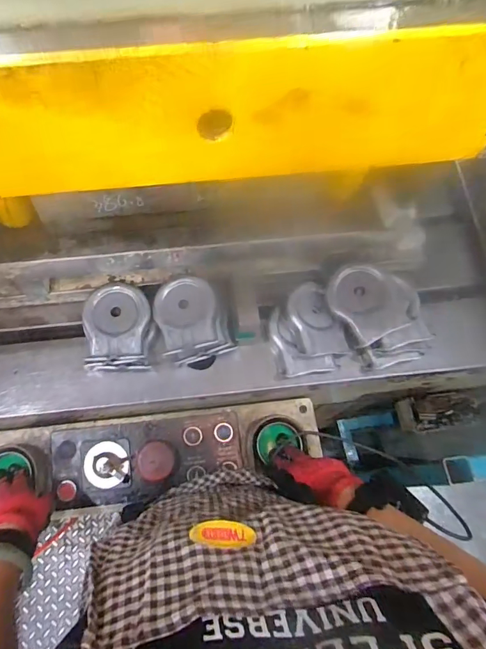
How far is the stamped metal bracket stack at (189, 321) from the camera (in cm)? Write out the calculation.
Endpoints: (180, 278), (202, 360)
Actual span ≈ 13.2 cm
Apparent span = √((202 − 180)² + (360 − 278)²) = 85 px
Focal length ≈ 420 px
Depth = focal length × actual span / apparent span = 420 × 13.2 / 85 = 65.2 cm
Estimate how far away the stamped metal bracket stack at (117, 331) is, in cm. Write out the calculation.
Endpoints: (118, 282), (118, 370)
Actual span ≈ 13.8 cm
Apparent span = 370 − 282 = 88 px
Depth = focal length × actual span / apparent span = 420 × 13.8 / 88 = 65.9 cm
